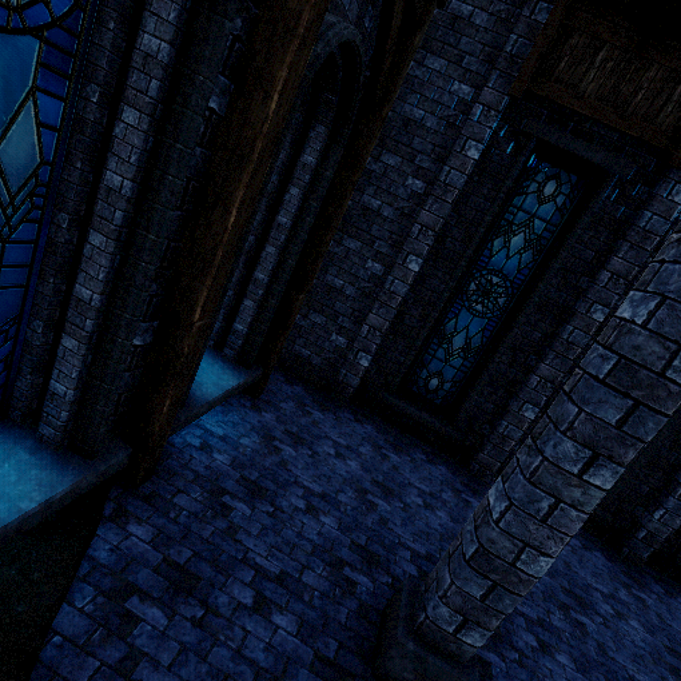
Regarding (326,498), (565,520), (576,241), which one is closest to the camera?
(565,520)

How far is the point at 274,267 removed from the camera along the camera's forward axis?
5.83 meters

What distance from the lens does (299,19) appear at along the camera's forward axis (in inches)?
118

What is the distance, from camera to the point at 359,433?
7.44 metres

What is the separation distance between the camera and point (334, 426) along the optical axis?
23.7ft

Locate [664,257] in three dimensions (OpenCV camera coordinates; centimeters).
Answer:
(205, -52, 279)

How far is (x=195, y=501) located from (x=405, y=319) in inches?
196

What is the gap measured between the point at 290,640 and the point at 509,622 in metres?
2.81

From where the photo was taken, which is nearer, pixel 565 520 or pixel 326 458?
pixel 565 520

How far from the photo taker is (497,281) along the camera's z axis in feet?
25.4

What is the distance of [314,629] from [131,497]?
2092 mm

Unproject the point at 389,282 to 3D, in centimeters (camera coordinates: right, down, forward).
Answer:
(85, -101, 765)

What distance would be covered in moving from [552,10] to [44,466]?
835 cm

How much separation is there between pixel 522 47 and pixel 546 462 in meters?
6.48

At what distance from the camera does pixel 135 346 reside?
142 inches

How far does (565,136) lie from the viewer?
679 cm

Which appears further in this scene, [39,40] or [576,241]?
[576,241]

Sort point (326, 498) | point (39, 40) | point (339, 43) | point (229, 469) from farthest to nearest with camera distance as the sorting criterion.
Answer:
point (326, 498) > point (229, 469) > point (339, 43) > point (39, 40)

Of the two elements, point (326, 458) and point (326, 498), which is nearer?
point (326, 498)

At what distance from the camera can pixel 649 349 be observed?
263cm

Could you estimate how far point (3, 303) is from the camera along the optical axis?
279cm

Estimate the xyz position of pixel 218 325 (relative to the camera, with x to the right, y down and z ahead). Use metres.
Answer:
(-1.74, -0.20, 6.04)

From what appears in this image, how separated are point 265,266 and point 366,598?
13.5 ft
